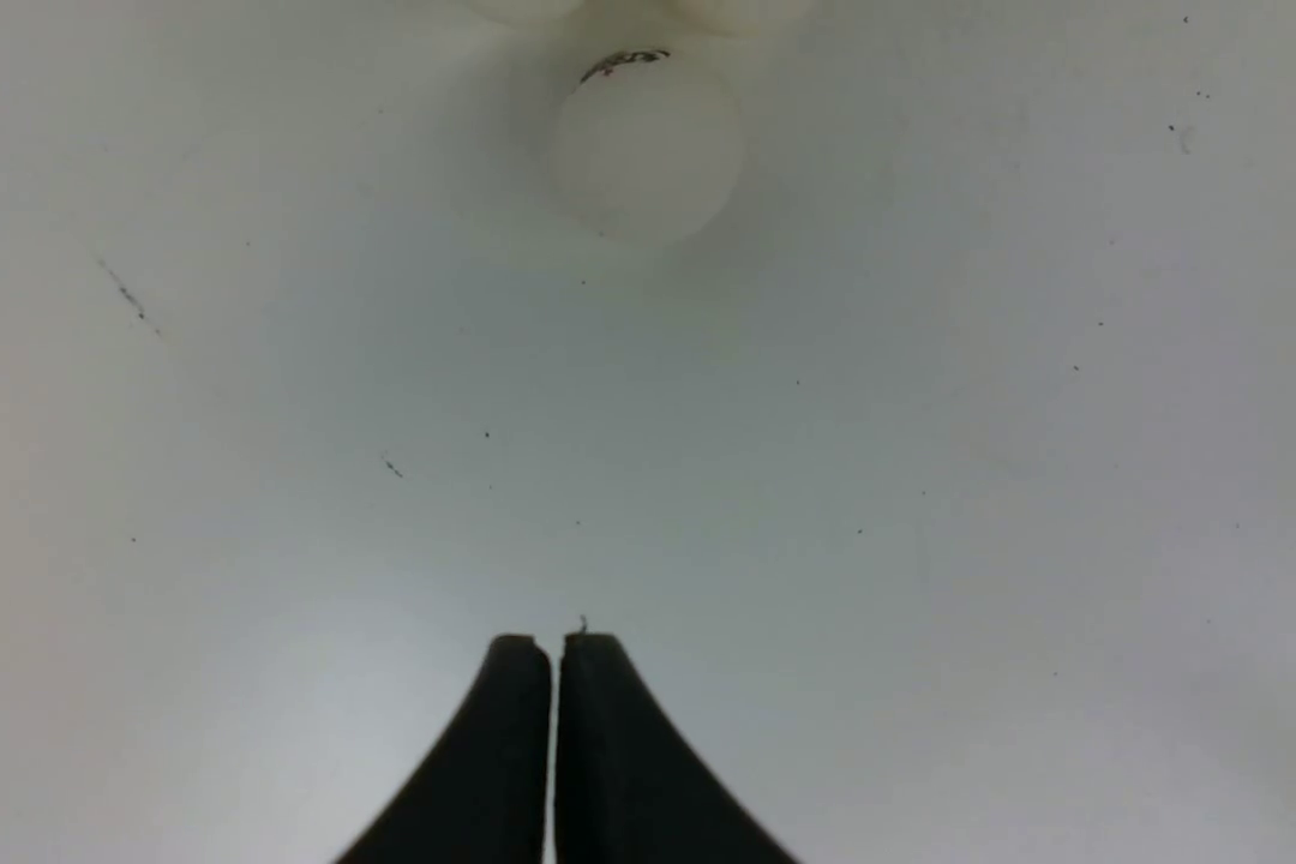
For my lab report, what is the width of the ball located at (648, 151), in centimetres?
4 centimetres
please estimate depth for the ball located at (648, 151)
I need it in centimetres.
21 centimetres
